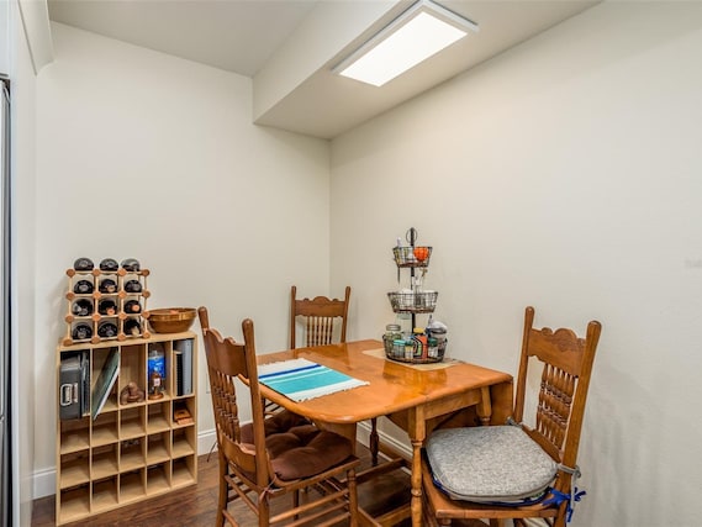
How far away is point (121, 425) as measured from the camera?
221 centimetres

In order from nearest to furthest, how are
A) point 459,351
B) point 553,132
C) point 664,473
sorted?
point 664,473, point 553,132, point 459,351

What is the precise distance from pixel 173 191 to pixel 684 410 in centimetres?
279

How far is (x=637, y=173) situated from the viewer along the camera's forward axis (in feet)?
5.09

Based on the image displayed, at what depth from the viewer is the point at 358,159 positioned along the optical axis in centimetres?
301

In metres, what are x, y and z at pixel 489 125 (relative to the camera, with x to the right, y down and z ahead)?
(0.72, -0.73, 2.08)

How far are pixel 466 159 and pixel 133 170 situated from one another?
2027 millimetres

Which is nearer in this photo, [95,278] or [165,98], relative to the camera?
[95,278]

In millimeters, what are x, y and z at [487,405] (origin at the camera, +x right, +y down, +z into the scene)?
(622, 647, 1808)

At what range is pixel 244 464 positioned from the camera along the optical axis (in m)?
1.44

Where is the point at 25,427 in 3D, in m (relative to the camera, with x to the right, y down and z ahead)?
(-1.38, 0.69, 1.59)

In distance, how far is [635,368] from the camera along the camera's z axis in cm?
155

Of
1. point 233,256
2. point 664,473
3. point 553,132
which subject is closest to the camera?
point 664,473

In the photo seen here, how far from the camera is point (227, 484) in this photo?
65.3 inches

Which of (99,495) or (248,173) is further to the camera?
(248,173)

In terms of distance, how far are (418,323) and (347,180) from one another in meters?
1.30

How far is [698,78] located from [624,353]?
40.2 inches

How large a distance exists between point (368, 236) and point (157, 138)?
158 centimetres

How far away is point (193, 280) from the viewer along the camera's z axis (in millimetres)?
2621

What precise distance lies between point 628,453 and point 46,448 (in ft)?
9.46

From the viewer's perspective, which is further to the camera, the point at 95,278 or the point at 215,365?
the point at 95,278

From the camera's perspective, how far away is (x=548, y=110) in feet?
6.02

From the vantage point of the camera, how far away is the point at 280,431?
180cm
